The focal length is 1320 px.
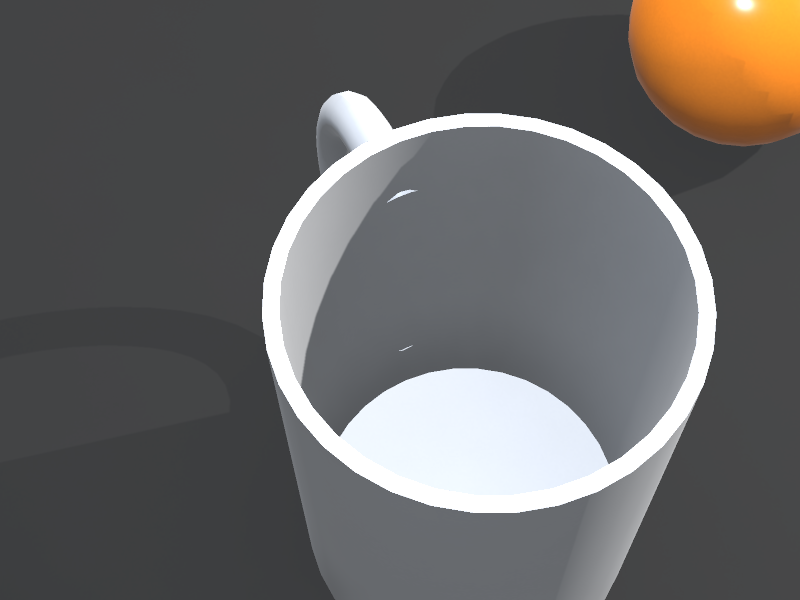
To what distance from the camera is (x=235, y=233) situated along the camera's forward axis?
361 mm

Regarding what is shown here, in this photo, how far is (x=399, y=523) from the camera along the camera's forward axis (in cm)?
22.3

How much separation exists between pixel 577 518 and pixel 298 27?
0.219 metres

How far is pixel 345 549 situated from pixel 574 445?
8.7cm

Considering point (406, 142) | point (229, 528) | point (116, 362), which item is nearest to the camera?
point (406, 142)

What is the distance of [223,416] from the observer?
13.19 inches

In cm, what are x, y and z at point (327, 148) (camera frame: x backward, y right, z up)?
(-29.0, -1.6, 3.3)

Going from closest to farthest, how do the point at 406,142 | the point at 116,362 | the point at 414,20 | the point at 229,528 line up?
the point at 406,142 < the point at 229,528 < the point at 116,362 < the point at 414,20

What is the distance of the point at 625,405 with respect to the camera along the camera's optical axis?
0.966ft

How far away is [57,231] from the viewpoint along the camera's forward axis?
36.2cm

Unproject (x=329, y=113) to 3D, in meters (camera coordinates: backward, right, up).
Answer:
(-0.272, -0.015, 0.038)

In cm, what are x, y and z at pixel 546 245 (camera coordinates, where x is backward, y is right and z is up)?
(-27.6, 3.1, 1.1)

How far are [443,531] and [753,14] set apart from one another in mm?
172

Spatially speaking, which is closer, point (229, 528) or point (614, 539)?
point (614, 539)

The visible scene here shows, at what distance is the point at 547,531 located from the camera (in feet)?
0.722

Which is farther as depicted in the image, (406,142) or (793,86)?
(793,86)

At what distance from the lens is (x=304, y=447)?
0.228m

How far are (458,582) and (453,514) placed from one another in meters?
0.037

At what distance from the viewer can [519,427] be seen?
1.077 feet

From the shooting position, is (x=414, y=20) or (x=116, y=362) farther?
(x=414, y=20)

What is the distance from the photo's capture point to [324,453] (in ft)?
0.712

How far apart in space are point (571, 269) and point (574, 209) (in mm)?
22

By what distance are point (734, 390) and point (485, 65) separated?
0.121m
